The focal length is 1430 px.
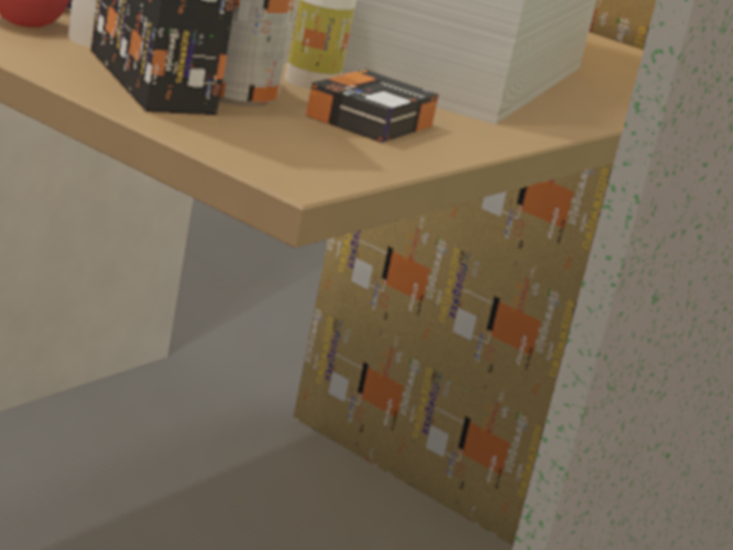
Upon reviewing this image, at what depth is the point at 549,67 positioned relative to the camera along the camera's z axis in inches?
51.85

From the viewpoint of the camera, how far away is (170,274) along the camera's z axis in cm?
213.3

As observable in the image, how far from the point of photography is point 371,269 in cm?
195.9

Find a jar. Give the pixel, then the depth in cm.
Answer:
(264,5), 106.2 cm

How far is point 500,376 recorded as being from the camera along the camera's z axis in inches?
73.23

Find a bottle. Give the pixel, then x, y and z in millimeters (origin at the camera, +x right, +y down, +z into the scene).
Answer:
(322, 17), at (-36, -210, 1155)

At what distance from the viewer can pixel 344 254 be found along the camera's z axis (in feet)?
6.51

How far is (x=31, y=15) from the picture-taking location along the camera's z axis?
3.816 ft

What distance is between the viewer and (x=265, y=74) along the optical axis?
3.570ft

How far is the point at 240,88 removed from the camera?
108.4cm

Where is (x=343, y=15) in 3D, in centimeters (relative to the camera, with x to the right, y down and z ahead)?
(-1.9, -21.3, 116.0)
